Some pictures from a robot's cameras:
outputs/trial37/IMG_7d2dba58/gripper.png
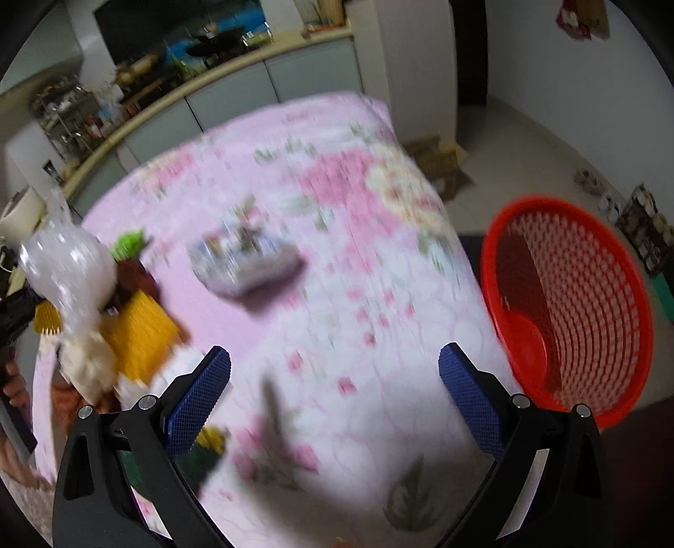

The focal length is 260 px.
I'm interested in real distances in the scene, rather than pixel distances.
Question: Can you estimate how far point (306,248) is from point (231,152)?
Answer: Approx. 228 mm.

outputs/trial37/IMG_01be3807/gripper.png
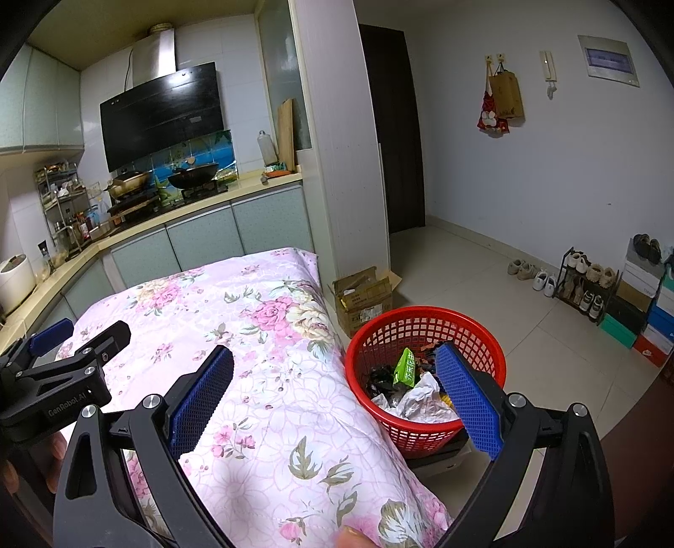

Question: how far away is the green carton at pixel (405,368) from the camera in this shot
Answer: Approx. 318 mm.

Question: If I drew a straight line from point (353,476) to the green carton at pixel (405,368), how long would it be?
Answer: Approx. 172 mm.

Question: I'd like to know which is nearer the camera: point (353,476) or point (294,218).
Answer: Point (353,476).

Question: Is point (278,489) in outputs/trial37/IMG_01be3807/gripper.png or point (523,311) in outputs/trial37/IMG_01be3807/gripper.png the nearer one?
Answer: Point (278,489) in outputs/trial37/IMG_01be3807/gripper.png.

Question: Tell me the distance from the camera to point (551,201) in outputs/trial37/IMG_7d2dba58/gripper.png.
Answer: Approx. 175 mm.

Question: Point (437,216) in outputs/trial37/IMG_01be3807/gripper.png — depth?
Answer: Approx. 2376 mm.

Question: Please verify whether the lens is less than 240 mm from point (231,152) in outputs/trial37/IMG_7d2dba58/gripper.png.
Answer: No.

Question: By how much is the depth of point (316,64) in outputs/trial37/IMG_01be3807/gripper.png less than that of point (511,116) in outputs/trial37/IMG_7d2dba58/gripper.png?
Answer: 653 mm.

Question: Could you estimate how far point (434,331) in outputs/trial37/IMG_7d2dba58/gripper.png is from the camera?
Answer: Approx. 127 mm.

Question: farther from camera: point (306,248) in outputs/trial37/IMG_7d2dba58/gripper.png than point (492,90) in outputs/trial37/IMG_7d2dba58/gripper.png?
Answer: No.

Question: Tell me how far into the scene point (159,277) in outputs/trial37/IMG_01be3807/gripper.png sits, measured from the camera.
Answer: Approx. 1156 mm.

